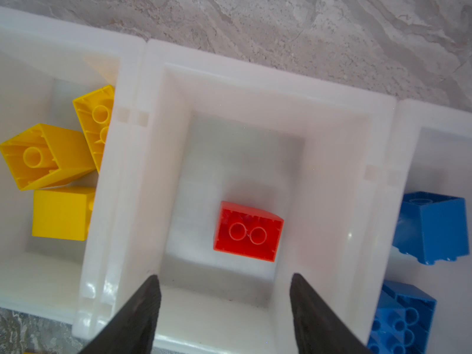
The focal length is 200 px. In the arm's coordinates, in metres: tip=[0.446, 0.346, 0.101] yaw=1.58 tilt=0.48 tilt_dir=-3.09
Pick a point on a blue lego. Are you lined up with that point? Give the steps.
Blue lego: pixel (431, 231)
Going straight down, the gripper lands at: (222, 249)
Offset right in the image ≈ 0.144 m
Offset up in the image ≈ 0.012 m
Image right, in the arm's axes = (cos(yaw), sin(yaw)) = (cos(1.58), sin(1.58)) = (-0.009, 1.000)
Image up, in the arm's axes = (-sin(yaw), cos(yaw)) = (-1.000, -0.009)
Move = offset right × image right + offset up × image up = 0.144 × (-0.009, 1.000) + 0.012 × (-1.000, -0.009) = (-0.013, 0.144) m
Goal = tip + move = (0.446, 0.346) + (-0.013, 0.144) = (0.433, 0.490) m
Distance to move = √((-0.013)² + 0.144²) = 0.145 m
Lined up (within 0.02 m)? 0.145 ≥ 0.02, so no
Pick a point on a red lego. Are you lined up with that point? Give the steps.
Red lego: pixel (248, 230)
Going straight down, the gripper lands at: (222, 249)
Offset right in the image ≈ 0.018 m
Offset up in the image ≈ 0.012 m
Image right, in the arm's axes = (cos(yaw), sin(yaw)) = (cos(1.58), sin(1.58)) = (-0.009, 1.000)
Image up, in the arm's axes = (-sin(yaw), cos(yaw)) = (-1.000, -0.009)
Move = offset right × image right + offset up × image up = 0.018 × (-0.009, 1.000) + 0.012 × (-1.000, -0.009) = (-0.012, 0.018) m
Goal = tip + move = (0.446, 0.346) + (-0.012, 0.018) = (0.434, 0.364) m
Distance to move = √((-0.012)² + 0.018²) = 0.022 m
Lined up (within 0.02 m)? 0.022 ≥ 0.02, so no
